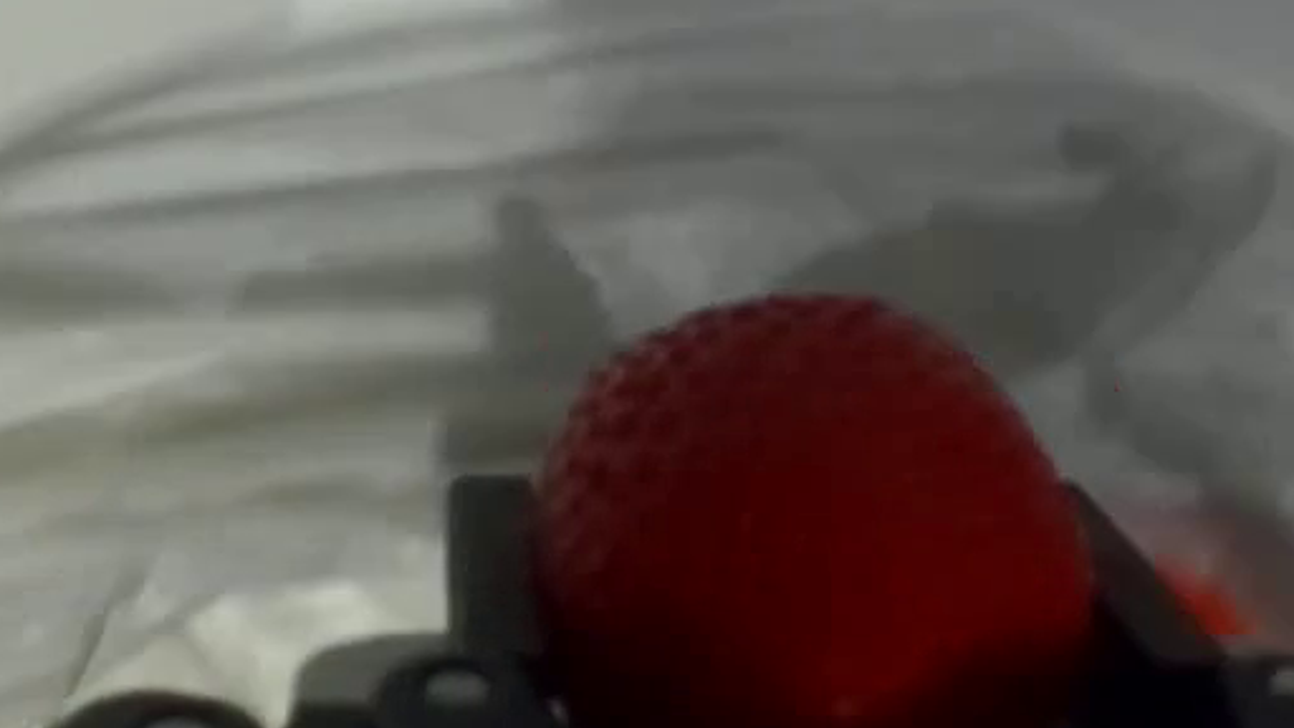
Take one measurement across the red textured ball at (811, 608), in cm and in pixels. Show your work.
Physical size ≈ 4.3 cm
Endpoints: (540, 612), (1090, 604)
Size in pixels = sqrt((1090 - 540)^2 + (612 - 604)^2) = 550 px
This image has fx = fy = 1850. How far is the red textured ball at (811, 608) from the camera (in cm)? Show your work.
Distance from the camera = focal length * physical size / size in pixels = 1850 * 4.3 / 550 = 14.5 cm
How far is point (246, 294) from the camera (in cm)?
22.4
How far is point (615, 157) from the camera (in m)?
0.226
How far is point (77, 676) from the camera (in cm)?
21.3
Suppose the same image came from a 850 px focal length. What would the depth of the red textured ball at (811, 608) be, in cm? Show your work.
Distance from the camera = focal length * physical size / size in pixels = 850 * 4.3 / 550 = 6.6 cm
